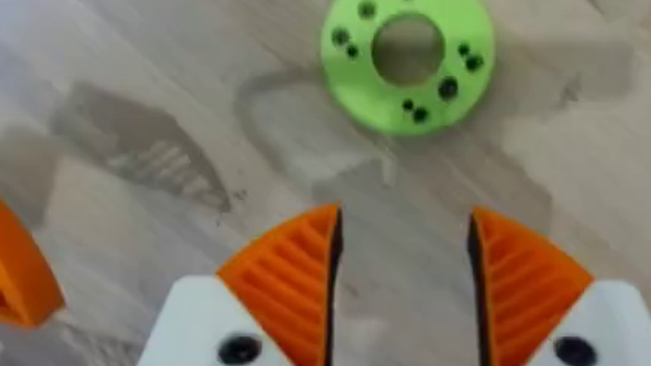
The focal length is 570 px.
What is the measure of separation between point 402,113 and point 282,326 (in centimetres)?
16.8

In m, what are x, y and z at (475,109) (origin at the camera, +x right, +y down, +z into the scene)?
(0.083, -0.041, 0.308)

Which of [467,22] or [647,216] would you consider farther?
[647,216]

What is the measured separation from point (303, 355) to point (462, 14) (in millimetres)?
201

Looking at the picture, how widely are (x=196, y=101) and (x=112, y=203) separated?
0.258ft

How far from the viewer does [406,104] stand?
29.6 centimetres

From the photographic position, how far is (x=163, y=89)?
32.2 cm

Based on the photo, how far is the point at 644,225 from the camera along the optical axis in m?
0.314

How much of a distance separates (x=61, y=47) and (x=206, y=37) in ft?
0.255

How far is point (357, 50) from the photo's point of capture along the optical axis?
294mm

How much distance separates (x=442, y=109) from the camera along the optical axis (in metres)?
0.290

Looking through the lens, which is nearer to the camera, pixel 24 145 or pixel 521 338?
pixel 521 338

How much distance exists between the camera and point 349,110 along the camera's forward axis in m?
0.315

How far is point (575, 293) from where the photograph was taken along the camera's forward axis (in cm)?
15.3

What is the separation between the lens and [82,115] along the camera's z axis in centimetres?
33.0

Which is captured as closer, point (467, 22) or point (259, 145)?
point (467, 22)

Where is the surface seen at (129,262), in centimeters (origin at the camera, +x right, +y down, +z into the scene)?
(-11.4, 4.7, 34.9)
